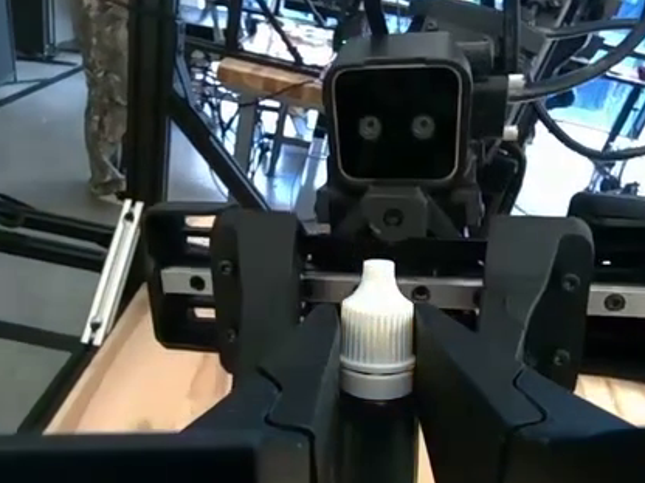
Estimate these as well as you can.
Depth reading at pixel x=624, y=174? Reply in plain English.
The camera sees pixel x=624, y=174 at a depth of 3190 mm.
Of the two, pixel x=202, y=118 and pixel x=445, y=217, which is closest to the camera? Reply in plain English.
Of pixel x=202, y=118 and pixel x=445, y=217, nearest the camera position is pixel x=445, y=217.
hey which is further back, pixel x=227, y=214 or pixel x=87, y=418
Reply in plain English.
Of pixel x=227, y=214 and pixel x=87, y=418, the camera is farther from pixel x=87, y=418.
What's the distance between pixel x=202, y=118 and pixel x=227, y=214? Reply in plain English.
The estimated distance from pixel x=227, y=214 to pixel x=202, y=118 is 366 mm.
